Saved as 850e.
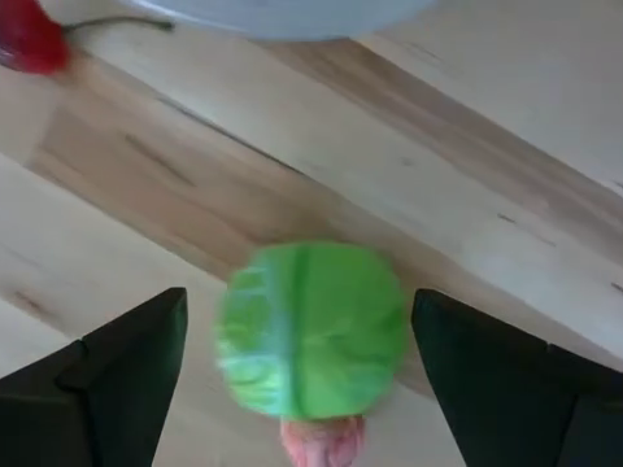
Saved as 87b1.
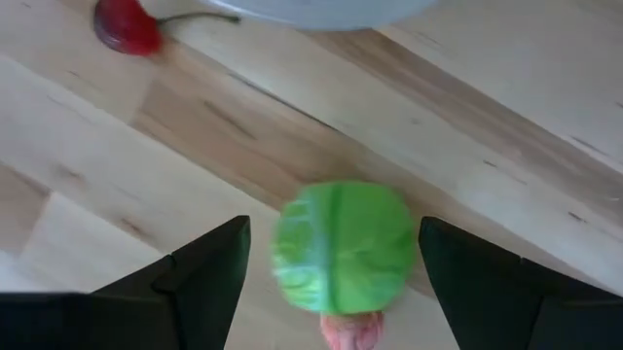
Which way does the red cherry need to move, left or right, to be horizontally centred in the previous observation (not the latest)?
right
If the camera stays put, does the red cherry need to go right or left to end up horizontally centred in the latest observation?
right
